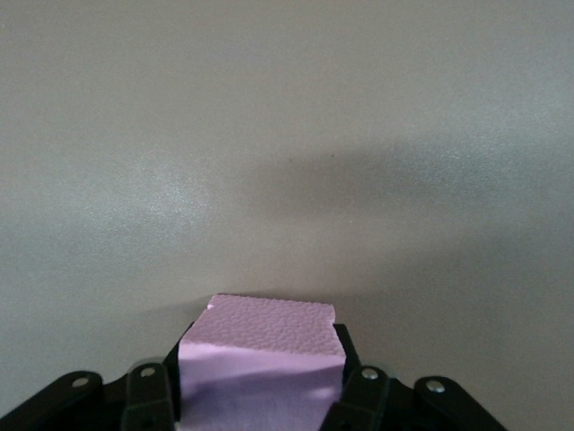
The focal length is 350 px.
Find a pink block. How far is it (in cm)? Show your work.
Location: (262, 361)
Edges: (179, 362), (343, 362)
Span in pixels = 343 - 179 = 164 px
Physical span ≈ 5.5 cm
Distance from the camera = focal length × physical span / span in pixels = 350 × 5.5 / 164 = 11.7 cm
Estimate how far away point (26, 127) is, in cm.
16.8
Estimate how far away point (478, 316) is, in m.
0.17
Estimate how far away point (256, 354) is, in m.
0.11
